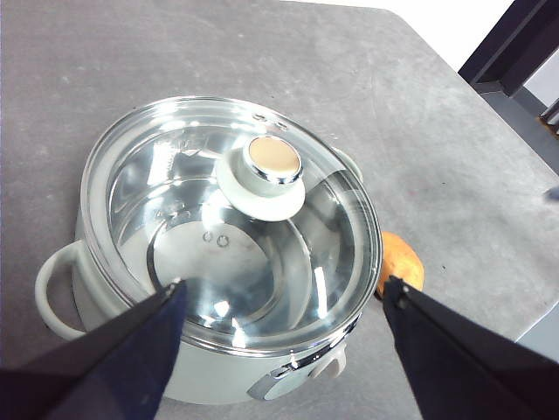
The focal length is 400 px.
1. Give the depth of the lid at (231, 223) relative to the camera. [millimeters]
Roughly 432 mm.
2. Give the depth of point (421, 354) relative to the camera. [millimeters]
Roughly 105 mm.
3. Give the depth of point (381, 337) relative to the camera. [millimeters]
Roughly 457 mm.
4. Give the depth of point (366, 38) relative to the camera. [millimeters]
Roughly 946 mm.
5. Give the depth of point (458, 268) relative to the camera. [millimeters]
Roughly 578 mm.
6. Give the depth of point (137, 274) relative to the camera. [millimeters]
Roughly 351 mm.
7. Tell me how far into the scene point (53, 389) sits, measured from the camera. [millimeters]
Roughly 68 mm.
